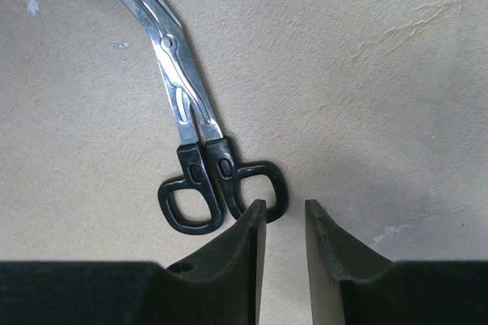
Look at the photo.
The scissors has a depth from the camera of 15.5 cm.
The lateral offset of the scissors from the gripper fingertips is 3.3 cm left.
